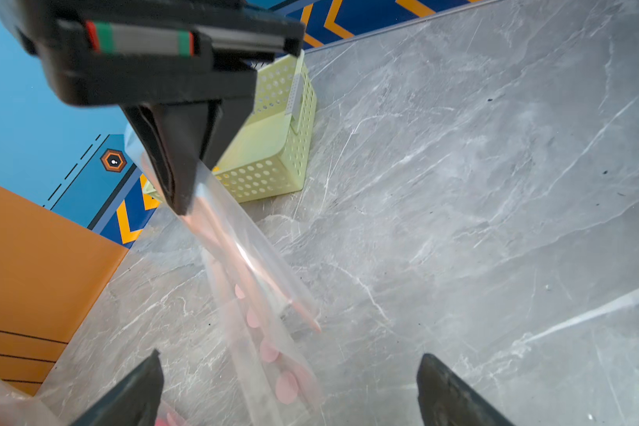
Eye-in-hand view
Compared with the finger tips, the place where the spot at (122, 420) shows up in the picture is lower.
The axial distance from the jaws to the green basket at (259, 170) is 0.28 meters.
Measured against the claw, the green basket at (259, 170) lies left.
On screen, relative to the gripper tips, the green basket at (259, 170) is higher.
